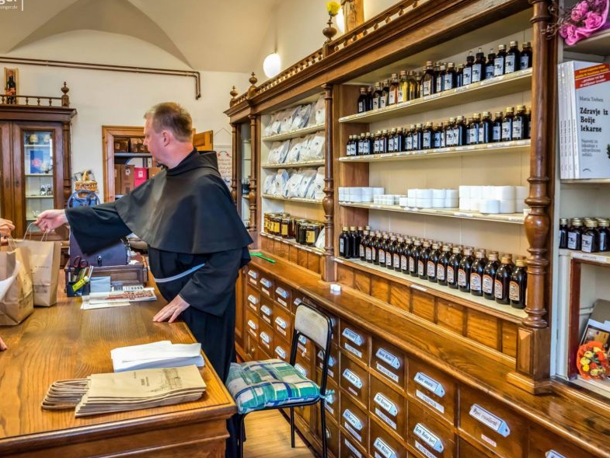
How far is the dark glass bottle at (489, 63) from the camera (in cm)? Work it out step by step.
Endpoints: (490, 49), (489, 78)
Physical size ≈ 11.8 cm
Size in the image = √((490 - 489)² + (78 - 49)²) = 29 px
Focal length ≈ 500 px
Distance from the camera = focal length · physical size / size in the image = 500 · 11.8 / 29 = 203.4 cm
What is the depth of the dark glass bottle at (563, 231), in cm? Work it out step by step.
Endpoints: (563, 218), (562, 248)
Physical size ≈ 9.6 cm
Size in the image = √((563 - 562)² + (248 - 218)²) = 30 px
Distance from the camera = focal length · physical size / size in the image = 500 · 9.6 / 30 = 160.0 cm
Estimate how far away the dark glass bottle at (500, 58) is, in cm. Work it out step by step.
Endpoints: (501, 44), (498, 76)
Physical size ≈ 12.2 cm
Size in the image = √((501 - 498)² + (76 - 44)²) = 32 px
Distance from the camera = focal length · physical size / size in the image = 500 · 12.2 / 32 = 190.6 cm
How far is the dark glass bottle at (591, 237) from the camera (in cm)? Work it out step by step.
Endpoints: (590, 218), (589, 252)
Physical size ≈ 10.6 cm
Size in the image = √((590 - 589)² + (252 - 218)²) = 34 px
Distance from the camera = focal length · physical size / size in the image = 500 · 10.6 / 34 = 155.9 cm
